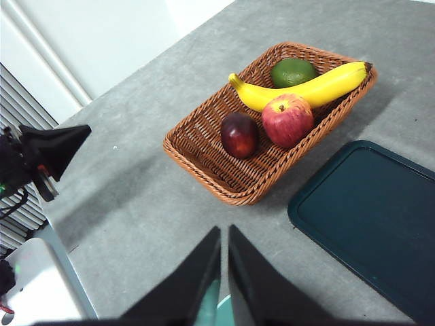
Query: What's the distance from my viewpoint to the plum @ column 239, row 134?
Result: 42.5 cm
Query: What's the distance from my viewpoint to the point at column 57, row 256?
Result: 47.4 cm
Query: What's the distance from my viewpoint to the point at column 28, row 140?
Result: 38.6 cm
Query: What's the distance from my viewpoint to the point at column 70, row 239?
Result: 48.0 cm
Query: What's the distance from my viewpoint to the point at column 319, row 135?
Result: 38.8 cm
